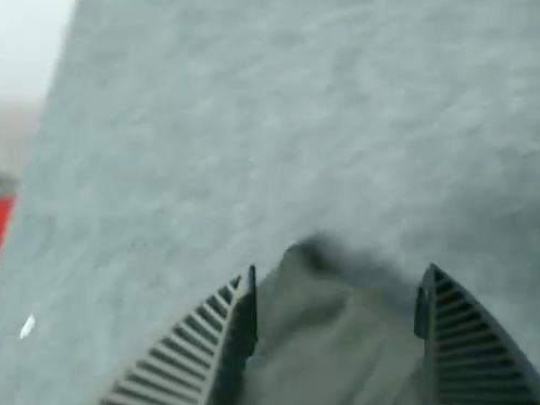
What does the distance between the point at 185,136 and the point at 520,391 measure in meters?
0.29

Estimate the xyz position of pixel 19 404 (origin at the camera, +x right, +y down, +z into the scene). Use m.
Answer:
(-0.167, 0.135, 0.339)

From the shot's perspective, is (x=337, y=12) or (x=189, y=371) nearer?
(x=189, y=371)

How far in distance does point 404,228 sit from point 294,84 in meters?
0.12

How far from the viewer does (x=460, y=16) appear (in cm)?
28.4

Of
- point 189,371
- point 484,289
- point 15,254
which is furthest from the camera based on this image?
point 15,254

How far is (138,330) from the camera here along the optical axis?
0.32 m

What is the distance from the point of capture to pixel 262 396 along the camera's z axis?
266mm

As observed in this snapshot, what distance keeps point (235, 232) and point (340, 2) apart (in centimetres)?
16.5

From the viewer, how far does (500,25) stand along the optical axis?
276 millimetres

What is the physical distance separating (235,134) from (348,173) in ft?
0.28

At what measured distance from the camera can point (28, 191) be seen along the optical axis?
38.2 cm

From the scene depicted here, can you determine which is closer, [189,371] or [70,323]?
[189,371]

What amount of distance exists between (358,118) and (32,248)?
251 millimetres

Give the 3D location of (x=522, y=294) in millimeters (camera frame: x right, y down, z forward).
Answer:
(125, 46, 243)

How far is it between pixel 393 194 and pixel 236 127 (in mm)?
118

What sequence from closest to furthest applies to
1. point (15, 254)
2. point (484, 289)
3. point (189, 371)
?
point (189, 371), point (484, 289), point (15, 254)

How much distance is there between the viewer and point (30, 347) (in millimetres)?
347

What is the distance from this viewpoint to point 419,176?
0.27 meters

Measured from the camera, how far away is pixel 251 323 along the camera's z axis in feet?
0.40

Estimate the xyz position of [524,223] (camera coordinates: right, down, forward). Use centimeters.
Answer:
(13.0, 1.1, 25.0)

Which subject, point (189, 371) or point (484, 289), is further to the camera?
point (484, 289)

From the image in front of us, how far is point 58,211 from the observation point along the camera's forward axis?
1.199 feet
